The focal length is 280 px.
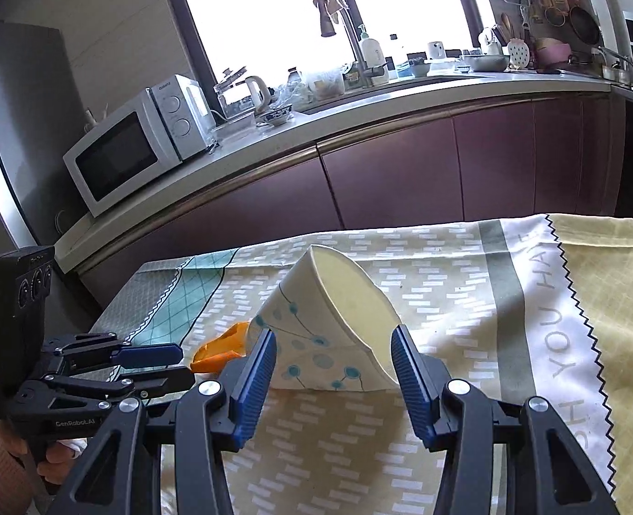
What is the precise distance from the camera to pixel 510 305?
15.8 cm

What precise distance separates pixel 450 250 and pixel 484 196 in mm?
618

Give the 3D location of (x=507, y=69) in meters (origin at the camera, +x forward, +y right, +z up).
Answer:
(0.820, 0.818, 0.841)

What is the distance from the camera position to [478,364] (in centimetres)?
14.4

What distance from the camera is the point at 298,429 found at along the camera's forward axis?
0.496 feet

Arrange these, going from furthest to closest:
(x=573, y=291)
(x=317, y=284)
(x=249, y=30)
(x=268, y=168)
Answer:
(x=249, y=30) → (x=268, y=168) → (x=573, y=291) → (x=317, y=284)

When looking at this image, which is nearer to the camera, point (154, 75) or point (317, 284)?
point (317, 284)

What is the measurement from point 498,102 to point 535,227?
1.997 feet

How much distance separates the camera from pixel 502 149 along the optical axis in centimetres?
63.1

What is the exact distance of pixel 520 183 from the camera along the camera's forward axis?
69.8 centimetres

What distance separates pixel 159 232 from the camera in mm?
577

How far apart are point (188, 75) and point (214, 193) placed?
69.5 cm

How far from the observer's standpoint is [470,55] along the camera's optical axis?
855 millimetres

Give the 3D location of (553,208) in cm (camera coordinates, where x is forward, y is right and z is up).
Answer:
(78.7, 90.2, 19.6)

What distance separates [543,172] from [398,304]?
913mm

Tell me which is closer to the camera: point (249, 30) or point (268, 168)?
point (268, 168)

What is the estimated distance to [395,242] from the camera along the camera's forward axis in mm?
257

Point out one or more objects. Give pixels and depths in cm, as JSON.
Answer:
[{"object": "white microwave", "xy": [133, 148], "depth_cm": 62.9}]
